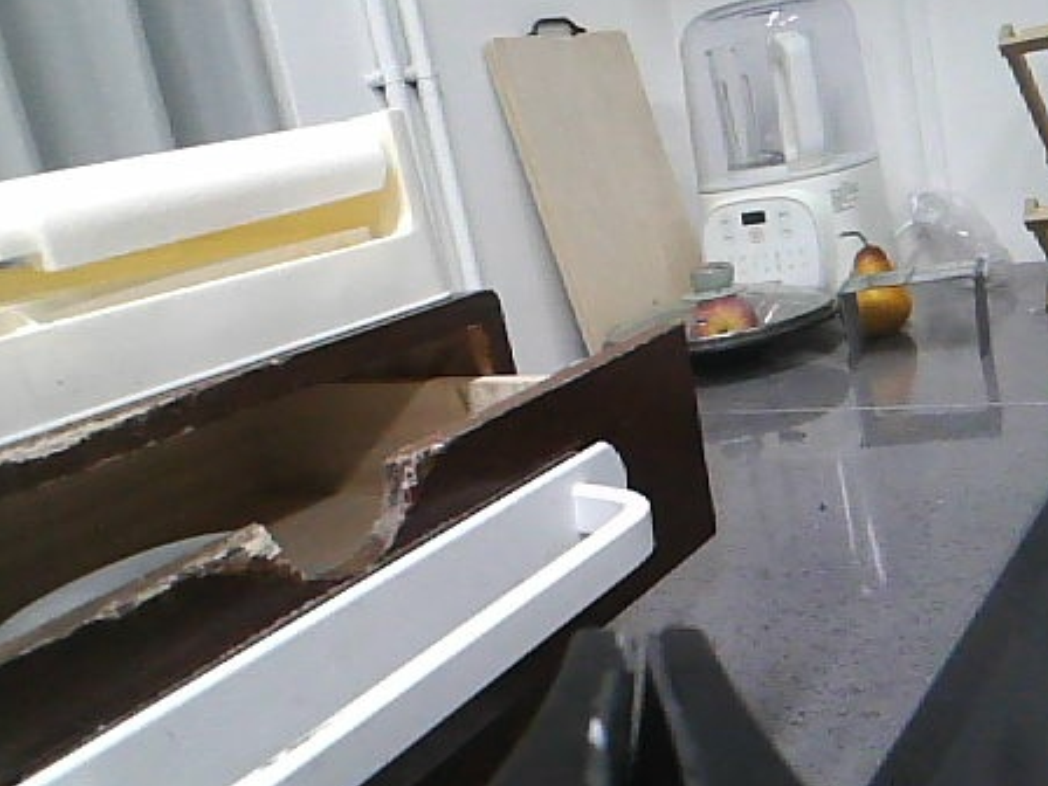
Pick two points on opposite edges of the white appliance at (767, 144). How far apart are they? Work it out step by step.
Real span ≈ 20.9 cm
Edges: (696, 152), (871, 133)
Apparent span = √((871 - 696)² + (152 - 133)²) = 176 px
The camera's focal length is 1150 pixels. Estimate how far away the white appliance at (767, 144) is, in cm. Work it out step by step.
Distance = focal length × real span / apparent span = 1150 × 20.9 / 176 = 136.6 cm
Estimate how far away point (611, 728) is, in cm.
9.2
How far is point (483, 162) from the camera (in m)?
1.256
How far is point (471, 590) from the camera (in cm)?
29.6
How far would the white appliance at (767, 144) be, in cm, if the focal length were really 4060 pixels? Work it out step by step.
Distance = focal length × real span / apparent span = 4060 × 20.9 / 176 = 482.1 cm
